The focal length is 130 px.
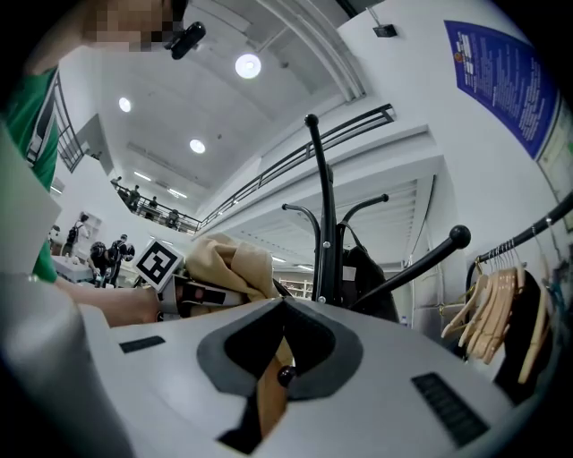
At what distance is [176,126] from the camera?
304.3cm

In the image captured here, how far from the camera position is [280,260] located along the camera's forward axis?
4703 mm

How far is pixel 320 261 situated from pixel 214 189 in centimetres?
666.7

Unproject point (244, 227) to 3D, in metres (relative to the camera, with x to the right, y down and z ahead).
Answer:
(-0.762, -0.036, 2.405)

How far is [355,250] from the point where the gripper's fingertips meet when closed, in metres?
0.203

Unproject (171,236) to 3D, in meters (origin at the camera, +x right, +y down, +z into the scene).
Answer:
(-4.993, 0.302, 4.827)

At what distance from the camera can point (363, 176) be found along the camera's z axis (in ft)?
3.340

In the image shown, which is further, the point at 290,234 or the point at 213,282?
the point at 290,234

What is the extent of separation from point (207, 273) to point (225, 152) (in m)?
5.143

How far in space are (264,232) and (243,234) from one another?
0.620 meters

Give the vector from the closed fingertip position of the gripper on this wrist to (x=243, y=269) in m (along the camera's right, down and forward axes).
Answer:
(-0.054, 0.004, 0.078)

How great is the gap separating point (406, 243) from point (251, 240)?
12.947ft

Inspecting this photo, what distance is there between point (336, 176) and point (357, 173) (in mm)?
212

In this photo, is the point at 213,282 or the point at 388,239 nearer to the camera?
the point at 213,282

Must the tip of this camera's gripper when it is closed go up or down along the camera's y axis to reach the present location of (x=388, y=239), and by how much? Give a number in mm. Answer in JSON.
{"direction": "down", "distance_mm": 160}

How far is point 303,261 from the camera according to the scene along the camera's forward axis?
4.908 metres

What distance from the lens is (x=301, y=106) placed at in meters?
2.611

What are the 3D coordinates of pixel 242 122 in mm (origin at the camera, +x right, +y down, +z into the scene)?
(-1263, -3040, 3160)

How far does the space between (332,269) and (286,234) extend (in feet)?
9.719

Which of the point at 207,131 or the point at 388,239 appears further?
the point at 207,131

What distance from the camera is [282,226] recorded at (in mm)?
2828

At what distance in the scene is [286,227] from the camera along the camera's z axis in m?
2.827

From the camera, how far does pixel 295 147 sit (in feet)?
8.364

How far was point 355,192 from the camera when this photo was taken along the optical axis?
119.8 cm

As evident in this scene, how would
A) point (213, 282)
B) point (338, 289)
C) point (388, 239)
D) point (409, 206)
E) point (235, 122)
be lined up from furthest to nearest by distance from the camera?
1. point (235, 122)
2. point (388, 239)
3. point (409, 206)
4. point (338, 289)
5. point (213, 282)

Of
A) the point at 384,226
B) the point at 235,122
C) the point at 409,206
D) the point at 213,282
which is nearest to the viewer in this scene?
the point at 213,282

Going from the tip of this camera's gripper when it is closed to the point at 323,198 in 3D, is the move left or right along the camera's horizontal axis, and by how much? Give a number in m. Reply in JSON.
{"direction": "right", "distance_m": 0.075}
